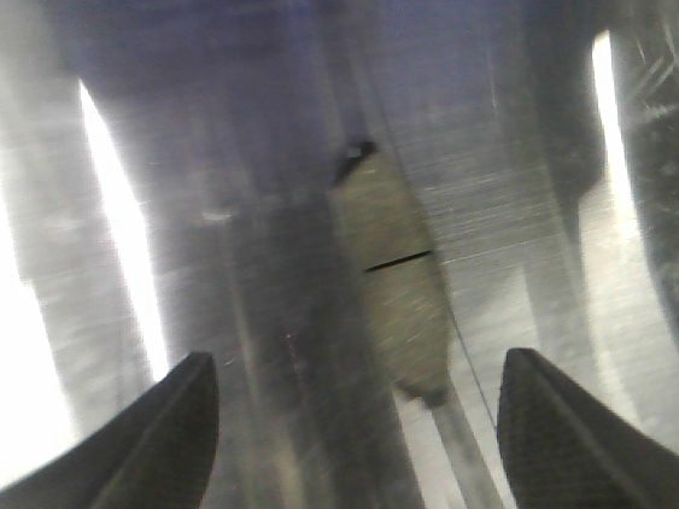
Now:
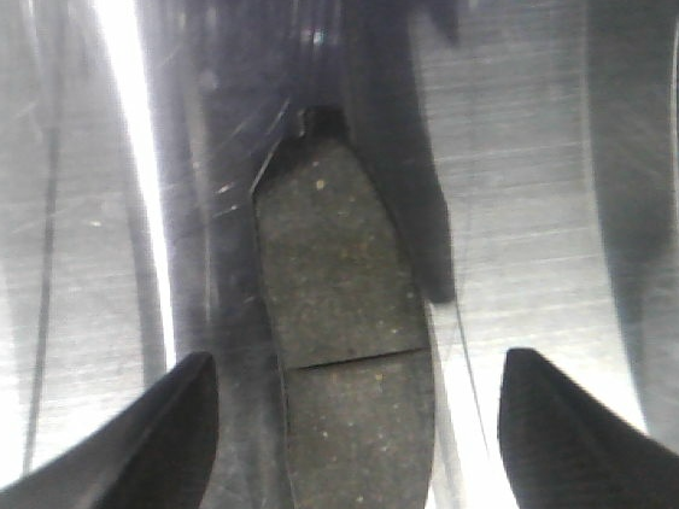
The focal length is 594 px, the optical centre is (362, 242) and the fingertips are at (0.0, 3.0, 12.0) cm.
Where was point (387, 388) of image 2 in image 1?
[416, 273]
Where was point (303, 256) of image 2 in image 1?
[364, 207]
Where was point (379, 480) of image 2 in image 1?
[420, 327]
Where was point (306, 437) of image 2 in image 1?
[376, 306]
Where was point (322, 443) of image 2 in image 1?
[385, 309]
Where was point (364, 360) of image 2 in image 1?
[402, 259]
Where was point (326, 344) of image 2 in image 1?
[380, 253]
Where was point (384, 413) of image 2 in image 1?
[416, 287]
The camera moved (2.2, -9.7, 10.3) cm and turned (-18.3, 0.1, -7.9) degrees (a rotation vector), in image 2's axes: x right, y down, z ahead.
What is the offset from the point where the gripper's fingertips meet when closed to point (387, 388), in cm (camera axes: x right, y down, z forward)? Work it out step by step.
Match in image 1: (416, 273)
Lens distortion: small
With the camera's turn undone = (416, 273) rotated by (18.3, -0.1, 7.9) degrees = (425, 87)
Parallax in y = 87 - 388 = -301 px
Pixels from centre = 87 - 242 = -155 px
Depth = (focal length · move down - pixels from centre · move ahead) / parallax = (594 · (-9.7) - (-155) · 10.3) / (-301) = (-5761.8 - (-1596.5)) / (-301) = -4165.3 / (-301) = 13.8 cm
Right of the camera = (x - centre x) · depth / focal length = (387 - 362) · 13.8 / 594 = 0.6 cm
Down from the camera = (y - centre y) · depth / focal length = (388 - 242) · 13.8 / 594 = 3.4 cm
From the fingertips = (right, down, depth) - fingertips = (0.6, 3.4, 13.8) - (0.0, 3.0, 12.0) = (0.6, 0.4, 1.8) cm
Between the fingers? maybe
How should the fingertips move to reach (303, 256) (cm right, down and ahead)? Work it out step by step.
Match in image 1: (364, 207)
Lens distortion: small
With the camera's turn undone = (364, 207) rotated by (18.3, -0.1, 7.9) degrees = (382, 7)
Parallax in y = 7 - 256 = -249 px
Pixels from centre = 7 - 242 = -235 px
Depth = (focal length · move down - pixels from centre · move ahead) / parallax = (594 · (-9.7) - (-235) · 10.3) / (-249) = (-5761.8 - (-2420.5)) / (-249) = -3341.3 / (-249) = 13.4 cm
Right of the camera = (x - centre x) · depth / focal length = (303 - 362) · 13.4 / 594 = -1.3 cm
Down from the camera = (y - centre y) · depth / focal length = (256 - 242) · 13.4 / 594 = 0.3 cm
From the fingertips = (right, down, depth) - fingertips = (-1.3, 0.3, 13.4) - (0.0, 3.0, 12.0) = (-1.3, -2.7, 1.4) cm
Between the fingers? no
